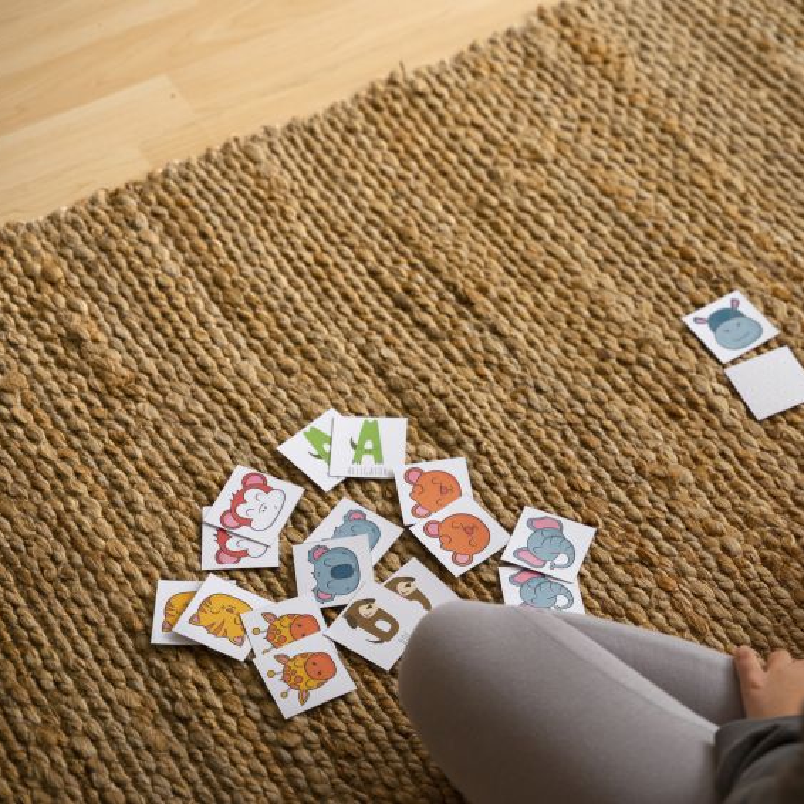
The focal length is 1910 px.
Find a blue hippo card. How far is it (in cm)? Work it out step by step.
Pixel: (730, 327)
Edges: (683, 321), (777, 330)
Span in the image = √((777 - 683)² + (330 - 321)²) = 94 px
Actual span ≈ 8.2 cm
Depth = focal length × actual span / span in the image = 1910 × 8.2 / 94 = 166.6 cm
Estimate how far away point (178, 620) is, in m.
1.509
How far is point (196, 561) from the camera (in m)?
1.543
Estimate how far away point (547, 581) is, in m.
1.545
